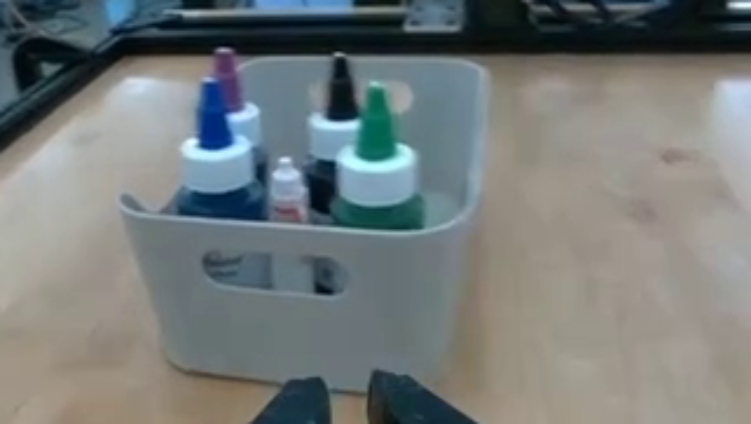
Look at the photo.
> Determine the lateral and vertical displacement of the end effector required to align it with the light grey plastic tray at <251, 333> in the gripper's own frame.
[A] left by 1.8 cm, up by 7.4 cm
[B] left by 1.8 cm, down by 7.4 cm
B
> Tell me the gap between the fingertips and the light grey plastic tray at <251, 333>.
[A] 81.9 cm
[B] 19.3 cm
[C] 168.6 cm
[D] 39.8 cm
B
